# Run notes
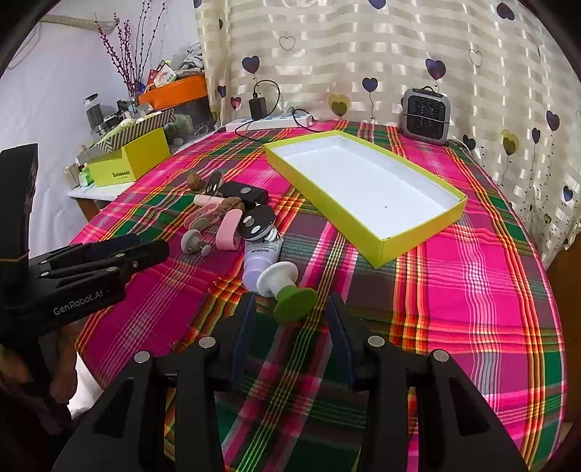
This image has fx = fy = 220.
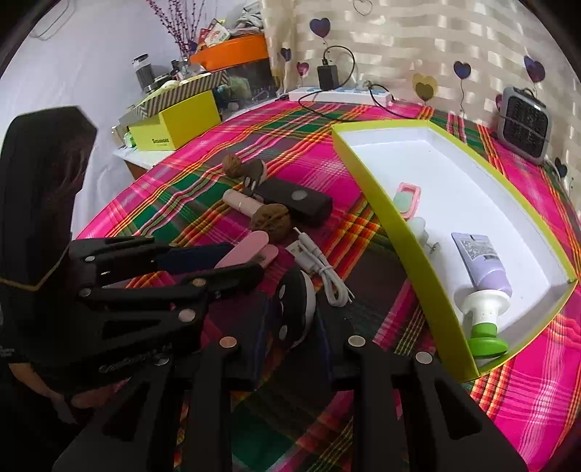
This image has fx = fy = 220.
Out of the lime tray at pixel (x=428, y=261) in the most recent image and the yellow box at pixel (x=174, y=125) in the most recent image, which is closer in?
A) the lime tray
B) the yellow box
A)
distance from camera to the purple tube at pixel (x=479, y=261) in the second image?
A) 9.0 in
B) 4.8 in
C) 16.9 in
B)
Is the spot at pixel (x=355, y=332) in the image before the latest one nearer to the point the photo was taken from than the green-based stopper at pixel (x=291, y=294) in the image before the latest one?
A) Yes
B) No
A)
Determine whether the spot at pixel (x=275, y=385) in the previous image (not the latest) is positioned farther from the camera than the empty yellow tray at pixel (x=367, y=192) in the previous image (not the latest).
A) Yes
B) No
B)
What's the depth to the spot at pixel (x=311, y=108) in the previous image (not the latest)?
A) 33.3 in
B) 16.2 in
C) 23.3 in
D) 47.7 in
C)
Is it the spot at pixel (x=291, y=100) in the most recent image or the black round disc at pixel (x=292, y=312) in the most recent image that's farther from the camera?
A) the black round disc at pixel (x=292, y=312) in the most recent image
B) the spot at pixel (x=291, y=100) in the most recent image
B)
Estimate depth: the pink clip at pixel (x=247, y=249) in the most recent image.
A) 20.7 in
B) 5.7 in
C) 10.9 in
B)
